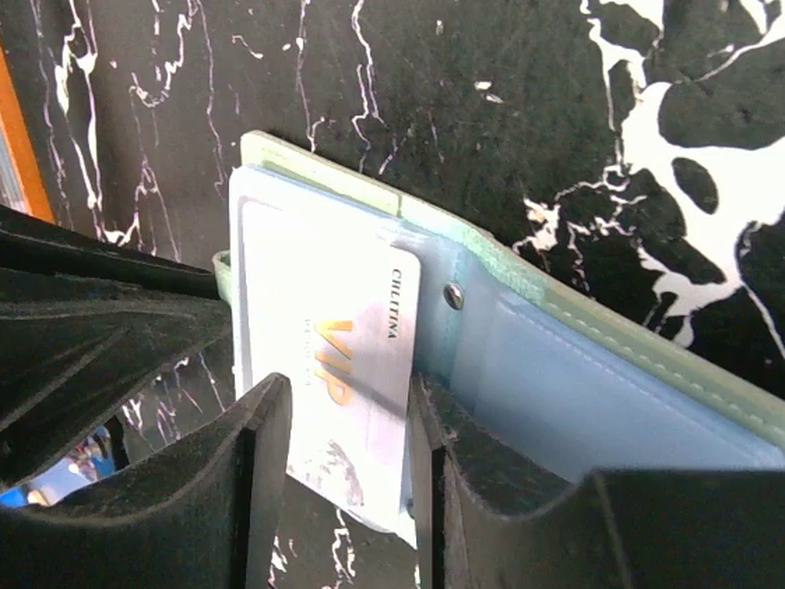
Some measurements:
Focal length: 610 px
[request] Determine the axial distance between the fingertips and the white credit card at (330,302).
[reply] around 0.018 m
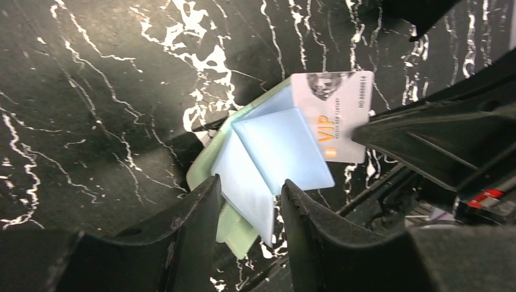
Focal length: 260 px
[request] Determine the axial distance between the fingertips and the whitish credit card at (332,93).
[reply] around 0.065 m
